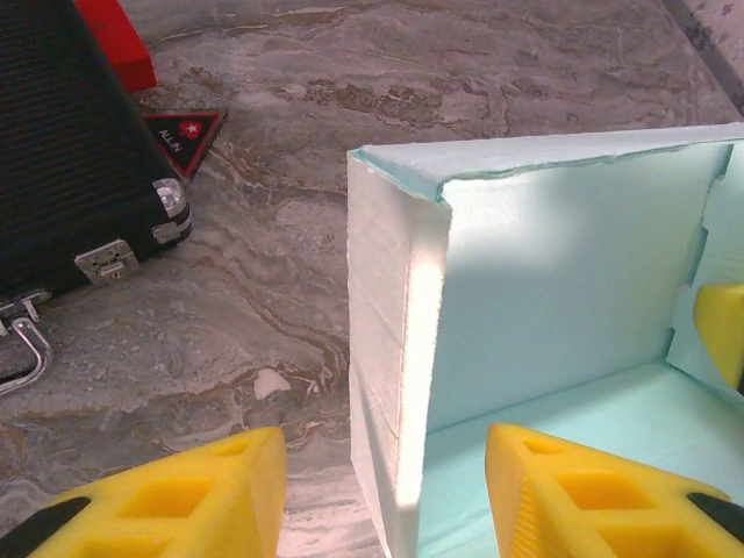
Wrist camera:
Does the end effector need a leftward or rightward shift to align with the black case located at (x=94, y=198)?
left
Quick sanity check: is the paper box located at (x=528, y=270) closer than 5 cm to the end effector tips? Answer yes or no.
no
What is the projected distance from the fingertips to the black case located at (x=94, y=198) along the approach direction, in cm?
16 cm
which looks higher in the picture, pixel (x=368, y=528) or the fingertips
the fingertips
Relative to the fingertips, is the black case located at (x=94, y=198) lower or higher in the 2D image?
higher
